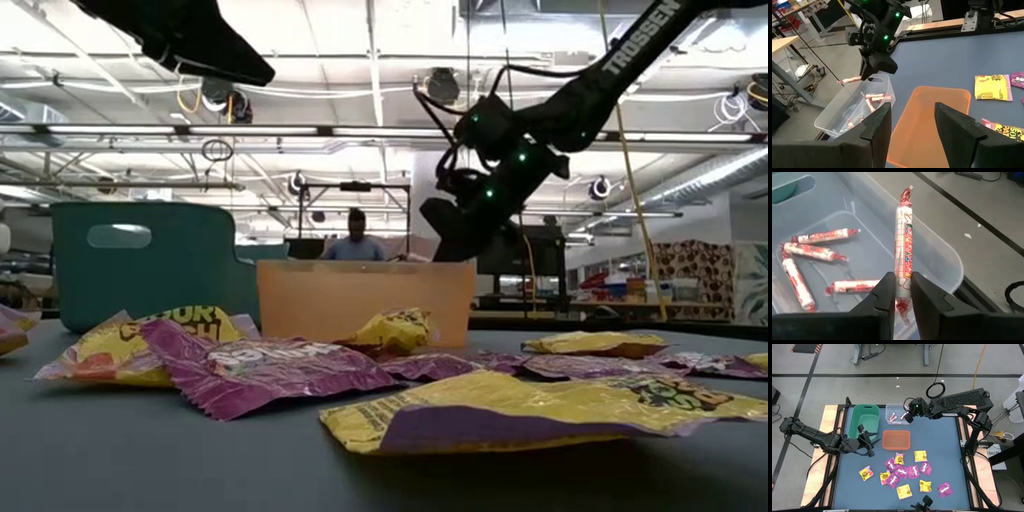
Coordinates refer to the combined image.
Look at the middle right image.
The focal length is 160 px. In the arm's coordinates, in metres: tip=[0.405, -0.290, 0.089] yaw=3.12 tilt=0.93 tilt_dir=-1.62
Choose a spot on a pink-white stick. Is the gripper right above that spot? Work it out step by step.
Pink-white stick: pixel (903, 245)
Going straight down, the gripper lands at: (904, 278)
Offset right in the image ≈ -0.002 m
Offset up in the image ≈ 0.017 m
Image right, in the arm's axes = (cos(yaw), sin(yaw)) = (cos(3.12), sin(3.12)) = (-1.000, 0.022)
Image up, in the arm's axes = (-sin(yaw), cos(yaw)) = (-0.022, -1.000)
Move = offset right × image right + offset up × image up = -0.002 × (-1.000, 0.022) + 0.017 × (-0.022, -1.000) = (0.002, -0.017) m
Target = tip + move = (0.405, -0.290) + (0.002, -0.017) = (0.407, -0.307) m
Distance to move = √(0.002² + (-0.017)²) = 0.017 m
Lined up (within 0.02 m)? 0.017 < 0.02, so yes
